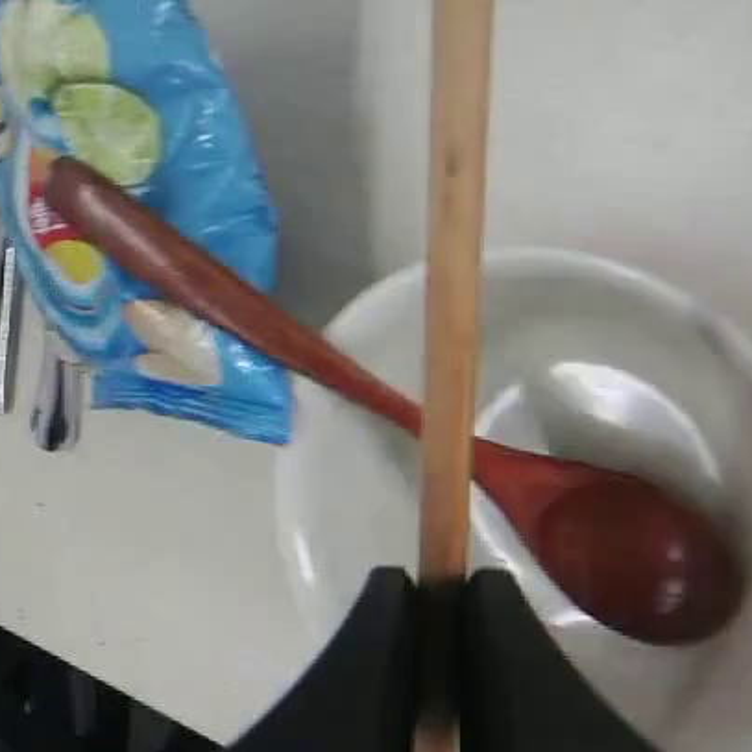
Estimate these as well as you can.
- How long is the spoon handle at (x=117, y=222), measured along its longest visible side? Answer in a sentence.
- The longest side of the spoon handle at (x=117, y=222) is approximately 8.9 centimetres.
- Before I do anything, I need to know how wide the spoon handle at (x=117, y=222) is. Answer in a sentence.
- The real-world width of the spoon handle at (x=117, y=222) is close to 1.2 centimetres.
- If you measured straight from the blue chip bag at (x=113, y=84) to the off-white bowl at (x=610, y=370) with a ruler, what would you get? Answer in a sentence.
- The estimated distance from the off-white bowl at (x=610, y=370) to the blue chip bag at (x=113, y=84) is 13.6 centimetres.
